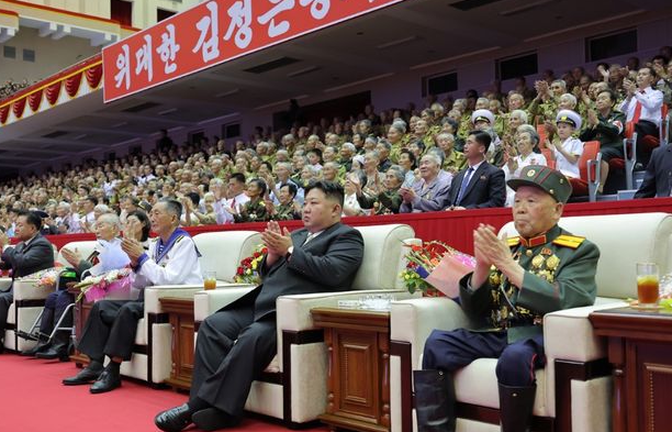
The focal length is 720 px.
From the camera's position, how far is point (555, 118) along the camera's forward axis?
662 cm

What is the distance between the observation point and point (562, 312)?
7.06 feet

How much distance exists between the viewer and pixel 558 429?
2.12 meters

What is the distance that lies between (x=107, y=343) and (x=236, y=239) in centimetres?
98

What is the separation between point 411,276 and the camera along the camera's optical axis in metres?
2.87

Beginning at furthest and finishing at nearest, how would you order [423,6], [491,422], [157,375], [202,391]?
[423,6] → [157,375] → [202,391] → [491,422]

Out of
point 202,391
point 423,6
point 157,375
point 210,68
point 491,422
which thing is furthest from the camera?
point 210,68

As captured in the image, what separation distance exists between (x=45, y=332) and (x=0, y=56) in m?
20.1

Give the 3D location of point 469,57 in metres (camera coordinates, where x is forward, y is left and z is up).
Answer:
(10.33, -1.90, 2.25)

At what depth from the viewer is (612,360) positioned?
2.06 metres

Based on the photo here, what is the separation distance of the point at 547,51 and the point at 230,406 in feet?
25.4

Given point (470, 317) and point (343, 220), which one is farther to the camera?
point (343, 220)

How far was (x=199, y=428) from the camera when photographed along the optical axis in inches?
118

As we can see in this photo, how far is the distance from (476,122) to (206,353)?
13.2ft

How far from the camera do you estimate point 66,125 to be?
50.3ft

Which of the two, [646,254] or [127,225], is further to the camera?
[127,225]

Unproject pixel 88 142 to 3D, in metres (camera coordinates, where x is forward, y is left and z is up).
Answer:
(17.73, 6.10, 1.81)

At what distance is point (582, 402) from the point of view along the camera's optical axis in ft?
6.73

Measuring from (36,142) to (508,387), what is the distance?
56.6 feet

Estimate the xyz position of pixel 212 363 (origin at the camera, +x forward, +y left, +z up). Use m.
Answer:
(3.19, 0.55, -0.65)

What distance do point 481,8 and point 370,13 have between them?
4.91ft

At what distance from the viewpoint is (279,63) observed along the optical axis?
1044 cm
